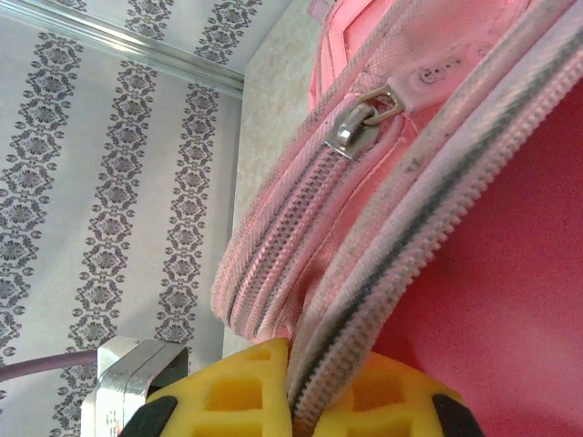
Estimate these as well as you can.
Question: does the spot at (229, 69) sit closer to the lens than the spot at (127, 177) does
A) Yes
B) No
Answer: B

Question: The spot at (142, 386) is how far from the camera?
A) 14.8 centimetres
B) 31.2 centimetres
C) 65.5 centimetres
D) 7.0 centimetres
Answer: A

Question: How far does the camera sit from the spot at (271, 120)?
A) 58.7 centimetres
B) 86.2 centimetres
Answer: A

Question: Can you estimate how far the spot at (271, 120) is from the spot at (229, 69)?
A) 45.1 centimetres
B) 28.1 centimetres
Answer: B

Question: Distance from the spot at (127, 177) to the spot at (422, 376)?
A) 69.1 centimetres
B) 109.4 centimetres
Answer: A

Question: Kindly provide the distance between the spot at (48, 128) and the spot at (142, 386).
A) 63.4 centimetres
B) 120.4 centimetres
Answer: A

